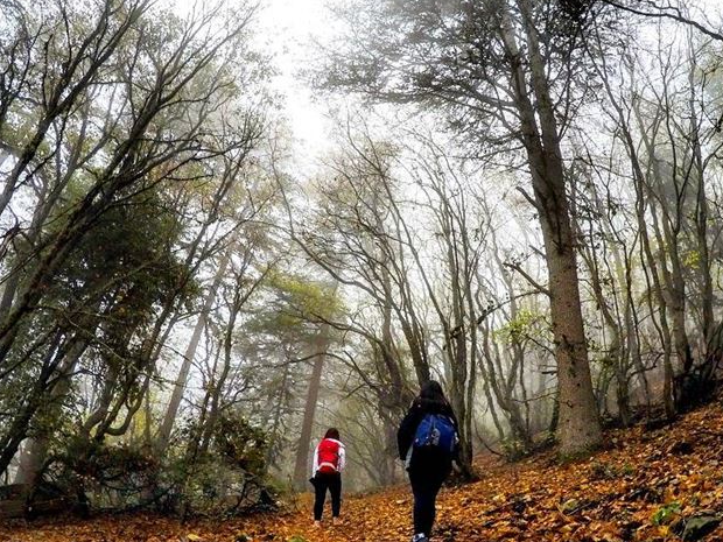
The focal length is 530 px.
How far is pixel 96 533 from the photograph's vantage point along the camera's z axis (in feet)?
25.5

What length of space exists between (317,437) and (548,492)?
21341 mm

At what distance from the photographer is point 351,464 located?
98.0ft

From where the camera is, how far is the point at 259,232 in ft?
47.5

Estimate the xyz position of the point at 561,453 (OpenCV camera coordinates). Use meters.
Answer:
(3.11, 2.83, 8.32)

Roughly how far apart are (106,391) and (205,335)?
3977mm

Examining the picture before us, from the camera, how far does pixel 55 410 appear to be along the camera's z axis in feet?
31.6

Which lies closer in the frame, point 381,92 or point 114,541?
point 114,541

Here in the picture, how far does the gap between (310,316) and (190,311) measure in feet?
15.1

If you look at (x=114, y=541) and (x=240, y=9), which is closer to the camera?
(x=114, y=541)

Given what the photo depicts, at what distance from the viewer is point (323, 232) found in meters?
14.1

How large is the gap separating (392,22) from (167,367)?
1445 cm

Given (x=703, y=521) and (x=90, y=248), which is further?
(x=90, y=248)

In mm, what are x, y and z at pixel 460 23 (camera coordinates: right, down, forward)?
(1813, -4555, 9492)

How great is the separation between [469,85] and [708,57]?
969 centimetres

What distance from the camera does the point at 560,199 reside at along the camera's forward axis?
8.70 metres

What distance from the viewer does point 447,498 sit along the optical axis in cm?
857

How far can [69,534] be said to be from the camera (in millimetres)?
7579

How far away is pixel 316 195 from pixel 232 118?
3539mm

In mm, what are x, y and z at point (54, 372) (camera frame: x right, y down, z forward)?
(-6105, 1999, 10665)

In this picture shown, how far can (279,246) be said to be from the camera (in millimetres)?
15833

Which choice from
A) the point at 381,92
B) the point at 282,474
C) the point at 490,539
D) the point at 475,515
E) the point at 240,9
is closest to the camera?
the point at 490,539

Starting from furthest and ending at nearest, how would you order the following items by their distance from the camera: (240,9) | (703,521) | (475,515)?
(240,9) → (475,515) → (703,521)
